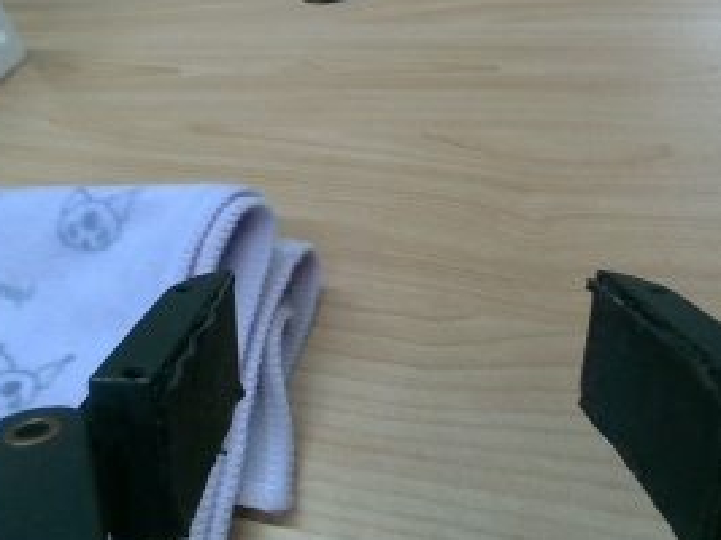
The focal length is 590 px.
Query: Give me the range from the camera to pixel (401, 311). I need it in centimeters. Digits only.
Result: 19.4
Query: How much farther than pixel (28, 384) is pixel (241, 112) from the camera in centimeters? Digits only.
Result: 12.3
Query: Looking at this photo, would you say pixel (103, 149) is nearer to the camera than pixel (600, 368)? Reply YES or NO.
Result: NO
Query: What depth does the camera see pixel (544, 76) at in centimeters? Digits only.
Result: 27.4
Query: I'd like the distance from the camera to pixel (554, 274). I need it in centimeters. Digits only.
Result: 19.6
